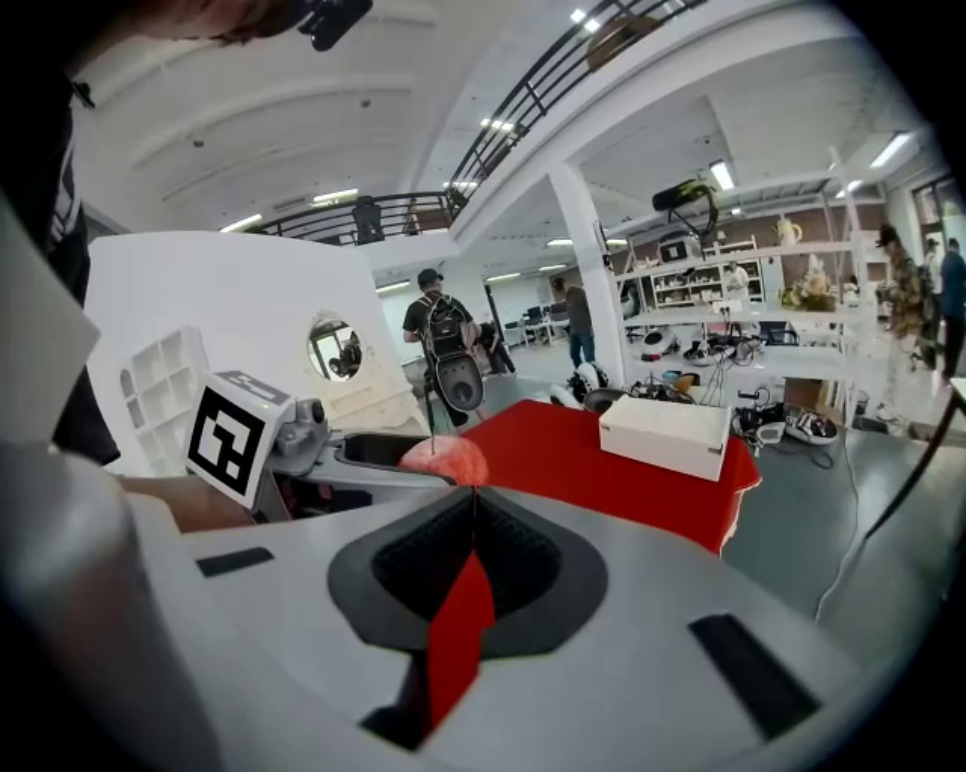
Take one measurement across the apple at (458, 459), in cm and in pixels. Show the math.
Real span: about 6.4 cm
Endpoints: (414, 446), (488, 468)
Span in the image = sqrt((488 - 414)^2 + (468 - 446)^2) = 77 px
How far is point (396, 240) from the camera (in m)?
3.219
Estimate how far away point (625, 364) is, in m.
2.100
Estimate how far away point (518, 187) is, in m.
2.130
